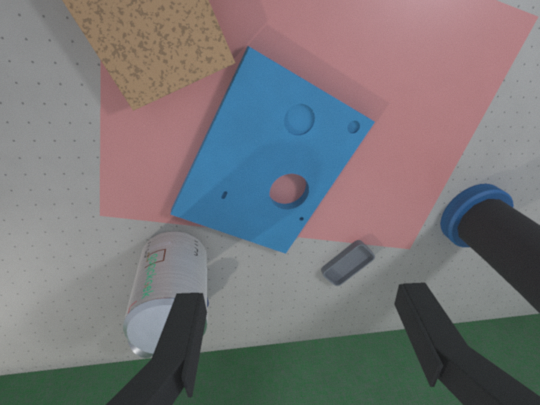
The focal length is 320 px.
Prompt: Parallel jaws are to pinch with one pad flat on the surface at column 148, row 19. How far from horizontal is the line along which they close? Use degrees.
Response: Approximately 90 degrees.

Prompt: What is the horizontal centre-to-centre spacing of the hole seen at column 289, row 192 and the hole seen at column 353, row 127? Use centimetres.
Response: Approximately 9.5 centimetres.

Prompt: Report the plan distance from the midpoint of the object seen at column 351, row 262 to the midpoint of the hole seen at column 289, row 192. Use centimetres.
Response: Approximately 15.0 centimetres.

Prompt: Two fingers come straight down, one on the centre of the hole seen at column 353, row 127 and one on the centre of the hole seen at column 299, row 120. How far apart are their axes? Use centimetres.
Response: Approximately 5.8 centimetres.

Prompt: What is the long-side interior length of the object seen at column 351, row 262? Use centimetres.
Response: Approximately 6.5 centimetres.

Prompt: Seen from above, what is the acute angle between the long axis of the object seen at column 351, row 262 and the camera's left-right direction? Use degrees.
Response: Approximately 43 degrees.

